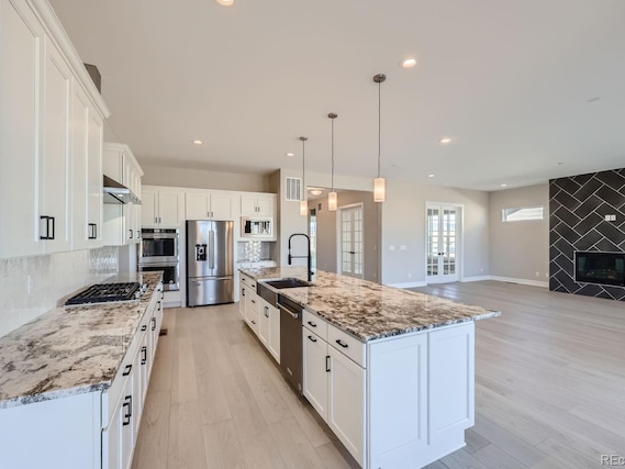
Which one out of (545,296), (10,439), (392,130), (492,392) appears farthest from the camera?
(545,296)

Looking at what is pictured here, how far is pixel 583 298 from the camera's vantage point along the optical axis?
6.27m

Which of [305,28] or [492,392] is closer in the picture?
[305,28]

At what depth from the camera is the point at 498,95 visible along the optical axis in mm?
2972

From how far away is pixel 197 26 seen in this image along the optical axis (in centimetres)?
207

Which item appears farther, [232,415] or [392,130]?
[392,130]

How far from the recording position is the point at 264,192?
6711 millimetres

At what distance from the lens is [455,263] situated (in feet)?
28.0

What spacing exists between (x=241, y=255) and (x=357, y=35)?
4.88 m

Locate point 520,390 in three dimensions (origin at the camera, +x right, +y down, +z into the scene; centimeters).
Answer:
(185, 139, 257)

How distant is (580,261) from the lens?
6.60 m

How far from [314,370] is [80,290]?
2140 millimetres

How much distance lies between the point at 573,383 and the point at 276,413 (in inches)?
107

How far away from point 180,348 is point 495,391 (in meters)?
3.38

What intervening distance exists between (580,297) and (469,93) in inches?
245

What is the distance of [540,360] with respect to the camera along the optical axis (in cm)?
315

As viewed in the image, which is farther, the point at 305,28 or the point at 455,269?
the point at 455,269

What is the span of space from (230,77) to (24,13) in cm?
172

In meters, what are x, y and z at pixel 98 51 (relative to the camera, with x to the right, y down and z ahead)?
(-1.68, -1.44, 2.35)

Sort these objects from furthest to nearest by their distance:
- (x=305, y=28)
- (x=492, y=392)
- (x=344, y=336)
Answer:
(x=492, y=392)
(x=305, y=28)
(x=344, y=336)

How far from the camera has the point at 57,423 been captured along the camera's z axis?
1094 millimetres

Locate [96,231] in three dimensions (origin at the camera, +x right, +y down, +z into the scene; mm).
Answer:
(-1429, -22, 1985)

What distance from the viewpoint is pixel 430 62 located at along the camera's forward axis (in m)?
2.44
